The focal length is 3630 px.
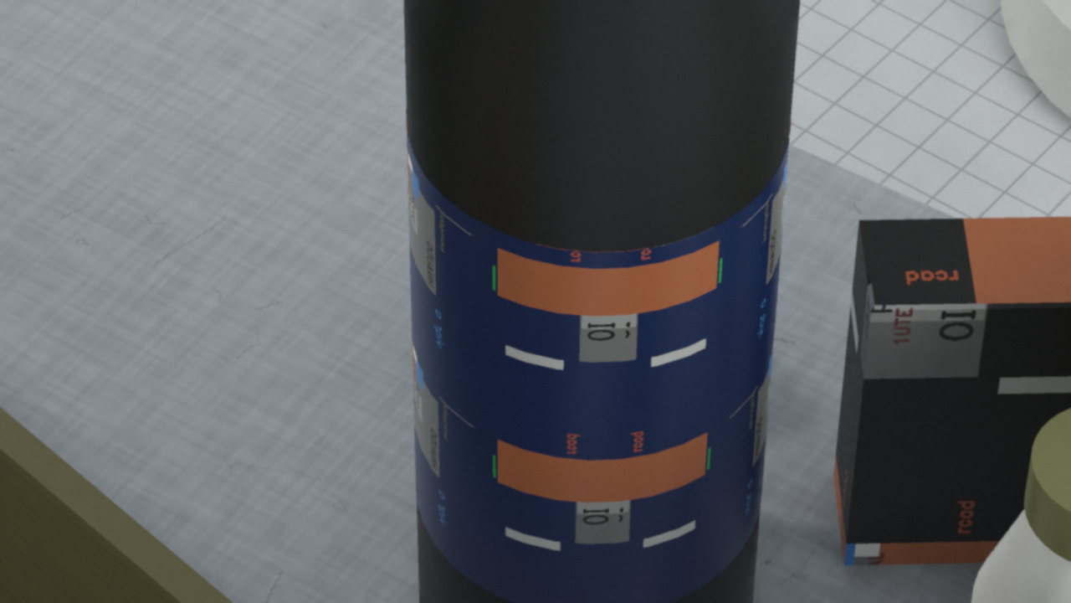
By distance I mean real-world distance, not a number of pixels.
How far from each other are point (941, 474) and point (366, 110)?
0.672 ft

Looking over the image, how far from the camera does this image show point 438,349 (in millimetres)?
735

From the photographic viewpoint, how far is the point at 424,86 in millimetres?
687

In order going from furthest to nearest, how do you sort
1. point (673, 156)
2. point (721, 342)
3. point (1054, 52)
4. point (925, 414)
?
1. point (1054, 52)
2. point (925, 414)
3. point (721, 342)
4. point (673, 156)

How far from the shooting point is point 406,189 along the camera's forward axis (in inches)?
36.07

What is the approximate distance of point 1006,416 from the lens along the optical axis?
796 mm

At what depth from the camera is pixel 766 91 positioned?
26.86 inches

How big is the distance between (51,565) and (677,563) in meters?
0.13

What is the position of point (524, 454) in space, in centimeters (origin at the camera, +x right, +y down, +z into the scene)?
(-0.2, 3.1, 73.6)

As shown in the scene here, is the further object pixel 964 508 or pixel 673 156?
pixel 964 508

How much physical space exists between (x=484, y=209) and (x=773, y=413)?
0.622ft

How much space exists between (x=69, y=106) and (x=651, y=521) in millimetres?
255

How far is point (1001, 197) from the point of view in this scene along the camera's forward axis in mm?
917

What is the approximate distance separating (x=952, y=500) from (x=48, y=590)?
7.98 inches

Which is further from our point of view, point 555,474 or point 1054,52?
point 1054,52

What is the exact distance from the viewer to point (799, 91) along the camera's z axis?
944 mm

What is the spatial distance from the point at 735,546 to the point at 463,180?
0.421ft

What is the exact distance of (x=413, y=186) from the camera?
2.347 feet

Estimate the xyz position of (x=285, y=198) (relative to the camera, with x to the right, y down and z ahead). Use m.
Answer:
(-0.063, -0.026, 0.914)

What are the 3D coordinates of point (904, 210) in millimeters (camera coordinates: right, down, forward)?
(93, -23, 912)

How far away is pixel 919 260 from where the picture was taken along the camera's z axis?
0.78m

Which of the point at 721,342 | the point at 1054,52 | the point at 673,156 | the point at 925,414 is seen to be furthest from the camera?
the point at 1054,52
